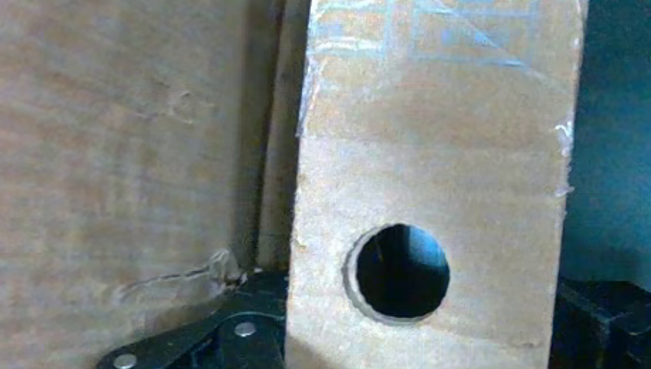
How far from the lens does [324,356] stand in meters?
0.120

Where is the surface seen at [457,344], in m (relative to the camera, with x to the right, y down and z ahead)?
(0.025, 0.031, 0.114)

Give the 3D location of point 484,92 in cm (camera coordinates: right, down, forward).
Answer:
(3.0, -1.7, 11.5)

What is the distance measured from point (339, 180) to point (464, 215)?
0.025 metres

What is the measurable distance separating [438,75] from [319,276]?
0.147 feet

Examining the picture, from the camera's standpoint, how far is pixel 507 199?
11.3cm

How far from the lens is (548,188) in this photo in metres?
0.112

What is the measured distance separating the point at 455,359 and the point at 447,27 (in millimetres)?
63

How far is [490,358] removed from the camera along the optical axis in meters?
0.113

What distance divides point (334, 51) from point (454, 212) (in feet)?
0.128

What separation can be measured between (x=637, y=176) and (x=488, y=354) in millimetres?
144

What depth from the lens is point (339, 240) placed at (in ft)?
0.397

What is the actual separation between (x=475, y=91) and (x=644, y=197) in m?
0.142

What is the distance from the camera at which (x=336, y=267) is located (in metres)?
0.121

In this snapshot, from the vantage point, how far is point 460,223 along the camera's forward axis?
4.54 inches

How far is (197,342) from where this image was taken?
4.79 inches

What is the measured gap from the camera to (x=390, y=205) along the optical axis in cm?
11.9

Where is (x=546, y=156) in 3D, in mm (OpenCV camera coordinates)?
(41, -5, 112)
